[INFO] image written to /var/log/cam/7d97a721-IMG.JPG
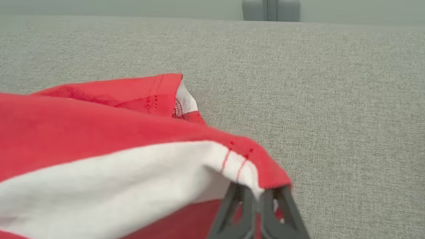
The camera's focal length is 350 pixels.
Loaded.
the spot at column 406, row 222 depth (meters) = 0.176
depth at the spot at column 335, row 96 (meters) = 0.251
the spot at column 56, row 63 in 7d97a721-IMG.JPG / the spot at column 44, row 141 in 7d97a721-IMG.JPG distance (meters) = 0.200
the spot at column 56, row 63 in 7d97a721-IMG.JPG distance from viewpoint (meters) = 0.333
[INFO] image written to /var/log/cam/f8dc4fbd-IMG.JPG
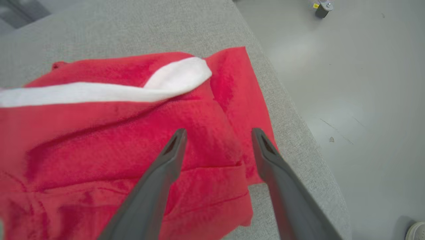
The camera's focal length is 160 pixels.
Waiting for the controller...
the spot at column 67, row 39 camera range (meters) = 0.163
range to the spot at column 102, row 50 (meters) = 0.166
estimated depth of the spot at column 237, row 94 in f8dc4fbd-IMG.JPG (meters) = 0.158
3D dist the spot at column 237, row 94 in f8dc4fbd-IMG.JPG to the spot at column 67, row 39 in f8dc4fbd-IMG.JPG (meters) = 0.184
